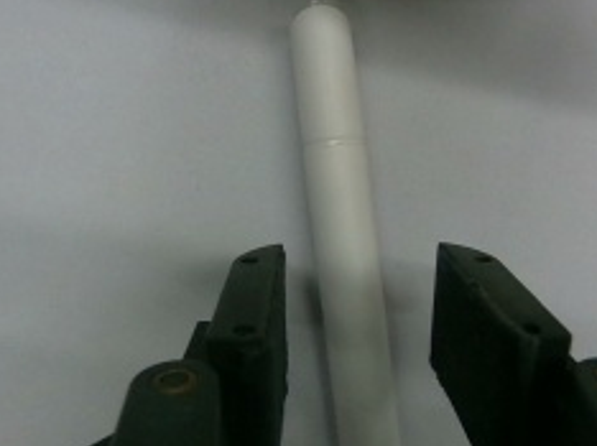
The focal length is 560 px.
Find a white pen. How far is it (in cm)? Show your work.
Position in the image: (348, 279)
Endpoints: (316, 285), (382, 278)
Size in the image = sqrt((382 - 316)^2 + (285 - 278)^2) = 66 px
Real size: about 1.4 cm
Depth = focal length * real size / size in the image = 560 * 1.4 / 66 = 11.9 cm
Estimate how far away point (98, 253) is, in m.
0.118
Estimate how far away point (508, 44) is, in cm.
12.2
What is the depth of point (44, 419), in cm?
11.8
